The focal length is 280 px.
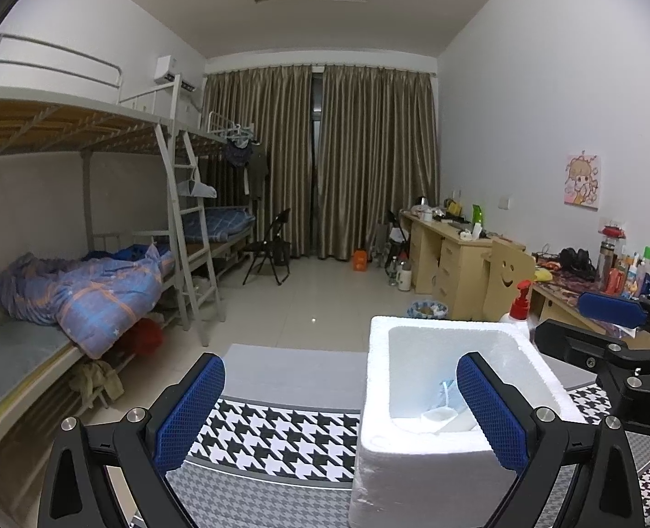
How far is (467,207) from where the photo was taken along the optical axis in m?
2.70

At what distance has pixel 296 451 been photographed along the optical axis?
287 mm

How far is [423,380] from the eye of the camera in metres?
0.29

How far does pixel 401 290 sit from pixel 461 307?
104.6 cm

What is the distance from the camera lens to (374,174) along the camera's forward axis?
3576mm

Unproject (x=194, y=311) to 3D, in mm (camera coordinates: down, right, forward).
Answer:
(300, -848, 1676)

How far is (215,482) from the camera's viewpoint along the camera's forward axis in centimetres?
22.9

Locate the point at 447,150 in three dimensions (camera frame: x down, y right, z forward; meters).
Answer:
(-1.474, 1.548, 3.165)

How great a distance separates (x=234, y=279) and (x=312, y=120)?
2341mm

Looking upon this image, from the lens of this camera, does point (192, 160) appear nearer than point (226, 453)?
No

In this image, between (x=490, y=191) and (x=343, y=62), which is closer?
(x=490, y=191)

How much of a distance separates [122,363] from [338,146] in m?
3.37

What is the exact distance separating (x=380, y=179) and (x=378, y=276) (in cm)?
133.0

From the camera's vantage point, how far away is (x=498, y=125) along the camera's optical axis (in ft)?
6.28

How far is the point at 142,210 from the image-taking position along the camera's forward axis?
2.52 m

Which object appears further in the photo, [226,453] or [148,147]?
[148,147]

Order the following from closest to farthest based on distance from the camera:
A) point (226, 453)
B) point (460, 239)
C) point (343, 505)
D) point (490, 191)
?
point (343, 505) → point (226, 453) → point (460, 239) → point (490, 191)

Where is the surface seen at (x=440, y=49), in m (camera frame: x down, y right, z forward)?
(-3.012, 1.540, 2.835)

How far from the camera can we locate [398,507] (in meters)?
0.15

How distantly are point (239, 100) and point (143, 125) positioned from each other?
244.4 centimetres

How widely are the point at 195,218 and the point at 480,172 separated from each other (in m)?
3.19

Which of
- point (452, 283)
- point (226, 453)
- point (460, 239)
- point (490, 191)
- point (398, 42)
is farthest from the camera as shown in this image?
point (398, 42)

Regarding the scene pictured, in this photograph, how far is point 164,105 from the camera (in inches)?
100.77
